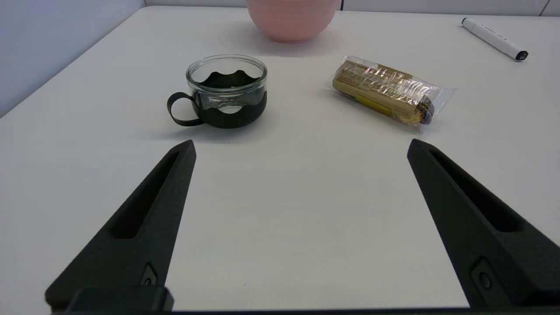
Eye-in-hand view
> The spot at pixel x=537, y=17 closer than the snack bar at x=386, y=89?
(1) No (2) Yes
(1)
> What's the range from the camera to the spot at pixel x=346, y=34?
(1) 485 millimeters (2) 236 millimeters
(1)
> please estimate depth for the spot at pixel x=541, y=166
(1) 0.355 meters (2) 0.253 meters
(2)
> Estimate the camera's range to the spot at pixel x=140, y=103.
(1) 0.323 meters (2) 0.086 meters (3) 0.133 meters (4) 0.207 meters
(1)
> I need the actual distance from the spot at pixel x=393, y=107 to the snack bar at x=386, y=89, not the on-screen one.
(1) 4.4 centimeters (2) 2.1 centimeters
(2)
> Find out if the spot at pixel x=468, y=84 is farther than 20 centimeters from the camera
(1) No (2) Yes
(2)
